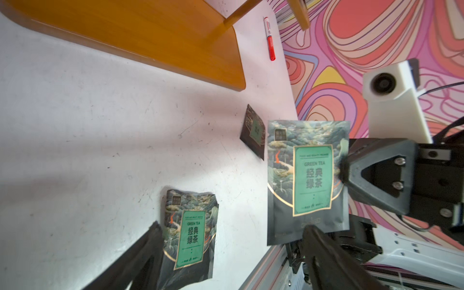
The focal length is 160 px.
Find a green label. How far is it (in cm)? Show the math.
Location: (313, 158)
Opposite edges: (313, 146), (313, 211)
Size in pixels = 211 - 146 = 65 px
True size ≈ 5.0 cm
Depth = focal length * true size / size in pixels = 160 * 5.0 / 65 = 12.3 cm
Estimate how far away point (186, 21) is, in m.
0.23
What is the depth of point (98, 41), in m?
0.14
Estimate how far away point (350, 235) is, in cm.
32.7
